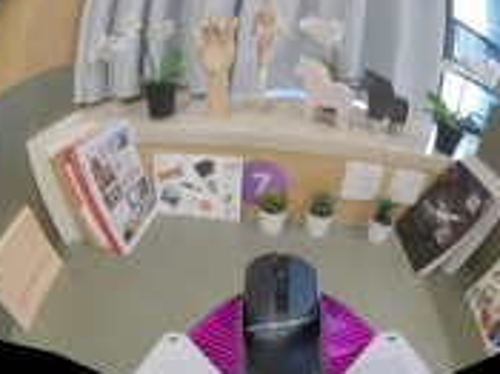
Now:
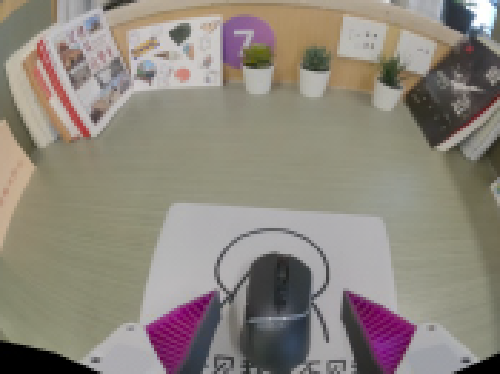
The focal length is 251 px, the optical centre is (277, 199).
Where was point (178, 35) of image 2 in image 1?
[203, 170]
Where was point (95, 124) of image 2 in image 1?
[127, 243]
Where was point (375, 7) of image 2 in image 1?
[375, 152]
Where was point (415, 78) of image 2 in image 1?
[405, 207]
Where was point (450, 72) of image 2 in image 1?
[435, 201]
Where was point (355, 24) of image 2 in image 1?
[357, 169]
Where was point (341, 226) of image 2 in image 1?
hidden
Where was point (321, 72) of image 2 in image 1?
[325, 217]
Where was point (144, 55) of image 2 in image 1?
[169, 181]
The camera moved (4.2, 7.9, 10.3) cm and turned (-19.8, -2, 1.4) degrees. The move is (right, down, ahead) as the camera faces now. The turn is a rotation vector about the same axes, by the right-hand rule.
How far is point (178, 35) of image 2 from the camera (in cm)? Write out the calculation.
Match in image 1: (203, 170)
Lens distortion: too large to triangulate
Depth ≈ 37.2 cm
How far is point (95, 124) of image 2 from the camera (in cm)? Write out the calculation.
Match in image 1: (127, 243)
Lens distortion: too large to triangulate
Depth ≈ 34.6 cm
